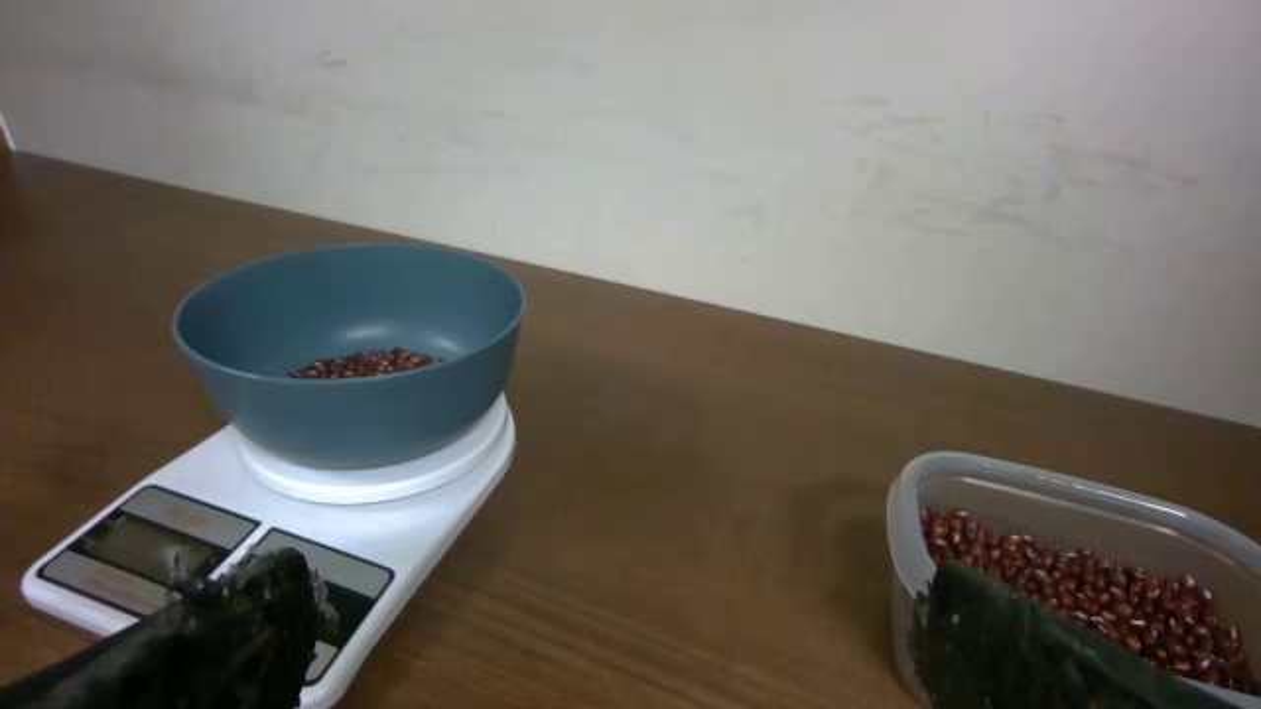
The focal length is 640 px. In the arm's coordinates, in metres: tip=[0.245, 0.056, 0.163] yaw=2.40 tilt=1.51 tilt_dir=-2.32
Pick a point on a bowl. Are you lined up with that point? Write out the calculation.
Bowl: at (335, 302)
Spot straight below the gripper: below the picture
Gap right in the picture ≈ -0.174 m
Gap up in the picture ≈ 0.296 m
Picture right, in the arm's axes = (cos(yaw), sin(yaw)) = (cos(2.40), sin(2.40)) = (-0.737, 0.675)
Picture up, in the arm's axes = (-sin(yaw), cos(yaw)) = (-0.675, -0.737)
Move = gap right × picture right + gap up × picture up = -0.174 × (-0.737, 0.675) + 0.296 × (-0.675, -0.737) = (-0.072, -0.336) m
New position = tip + move = (0.245, 0.056) + (-0.072, -0.336) = (0.173, -0.280) m
Length of the move = √((-0.072)² + (-0.336)²) = 0.344 m
Lined up (within 0.02 m)? 0.344 ≥ 0.02, so no
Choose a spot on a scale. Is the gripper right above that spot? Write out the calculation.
Scale: at (229, 503)
Spot straight below the gripper: below the picture
Gap right in the picture ≈ -0.180 m
Gap up in the picture ≈ 0.169 m
Picture right, in the arm's axes = (cos(yaw), sin(yaw)) = (cos(2.40), sin(2.40)) = (-0.737, 0.675)
Picture up, in the arm's axes = (-sin(yaw), cos(yaw)) = (-0.675, -0.737)
Move = gap right × picture right + gap up × picture up = -0.180 × (-0.737, 0.675) + 0.169 × (-0.675, -0.737) = (0.019, -0.246) m
New position = tip + move = (0.245, 0.056) + (0.019, -0.246) = (0.264, -0.190) m
Length of the move = √(0.019² + (-0.246)²) = 0.247 m
Lined up (within 0.02 m)? 0.247 ≥ 0.02, so no
